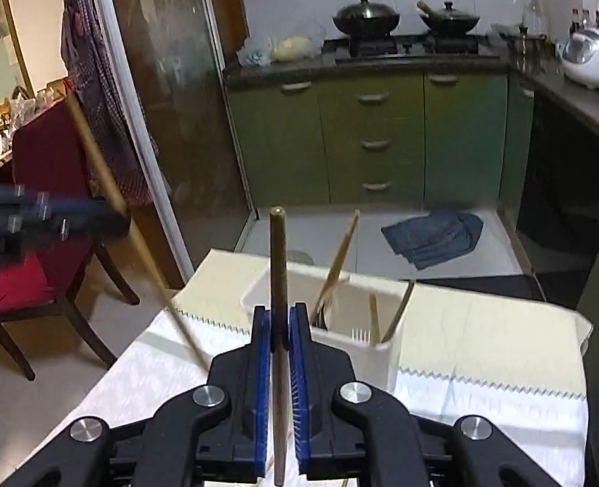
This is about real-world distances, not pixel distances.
range the point at (358, 126) to the point at (351, 118): 0.05 m.
range the point at (328, 174) to the point at (58, 175): 1.23 m.
range the point at (339, 141) to the point at (19, 424): 1.89 m.
farther from viewpoint the point at (358, 126) vs the point at (502, 347): The point at (358, 126).
range to the point at (328, 174): 1.88 m.
the point at (19, 424) depth from viewpoint: 1.15 m.
the point at (58, 175) compared to the point at (339, 141), nearer: The point at (58, 175).
